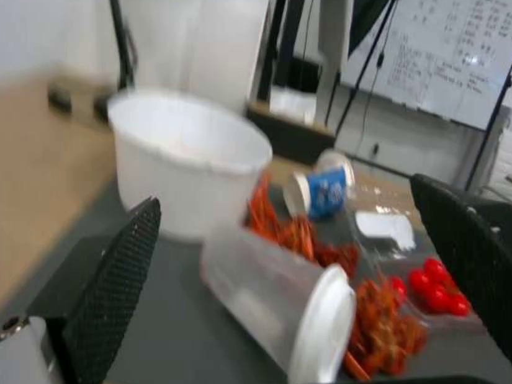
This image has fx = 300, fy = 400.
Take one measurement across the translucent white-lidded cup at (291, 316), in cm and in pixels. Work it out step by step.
Real span: about 14.9 cm
Opposite edges: (204, 282), (348, 338)
Span in the image = sqrt((348 - 204)^2 + (338 - 282)^2) = 155 px
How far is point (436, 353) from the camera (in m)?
0.365
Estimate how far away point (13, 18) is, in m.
0.727
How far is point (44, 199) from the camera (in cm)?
36.7
